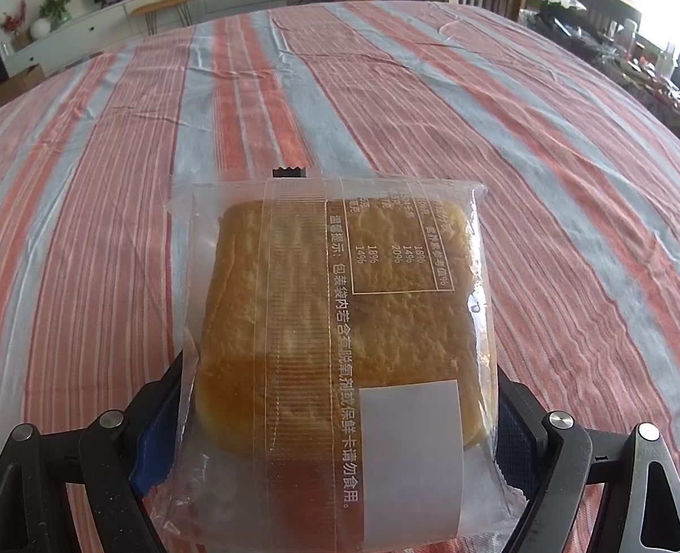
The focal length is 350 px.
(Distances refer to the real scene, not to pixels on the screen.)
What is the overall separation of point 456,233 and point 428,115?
15.9 cm

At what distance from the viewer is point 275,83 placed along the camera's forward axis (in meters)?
0.24

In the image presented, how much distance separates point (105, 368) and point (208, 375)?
7.6 centimetres

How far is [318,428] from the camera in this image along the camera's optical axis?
0.234 feet

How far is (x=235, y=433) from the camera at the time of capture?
0.07 metres

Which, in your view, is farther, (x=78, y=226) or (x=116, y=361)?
(x=78, y=226)

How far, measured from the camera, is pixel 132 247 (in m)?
0.15

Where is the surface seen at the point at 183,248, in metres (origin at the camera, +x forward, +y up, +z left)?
(0.150, 0.012, 0.072)

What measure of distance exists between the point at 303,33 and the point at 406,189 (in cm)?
33.5

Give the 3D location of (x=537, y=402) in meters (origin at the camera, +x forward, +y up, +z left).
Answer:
(0.079, -0.035, -0.053)

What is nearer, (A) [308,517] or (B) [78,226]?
(A) [308,517]

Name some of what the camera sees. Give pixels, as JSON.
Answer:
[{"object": "clear bag", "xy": [340, 332]}]

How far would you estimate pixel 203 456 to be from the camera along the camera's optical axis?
2.97 inches

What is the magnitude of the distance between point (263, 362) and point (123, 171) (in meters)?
0.18

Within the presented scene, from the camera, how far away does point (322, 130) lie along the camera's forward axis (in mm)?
201

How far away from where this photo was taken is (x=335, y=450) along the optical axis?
0.07 metres

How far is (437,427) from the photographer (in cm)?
7.2

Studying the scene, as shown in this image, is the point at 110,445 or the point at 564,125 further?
the point at 564,125
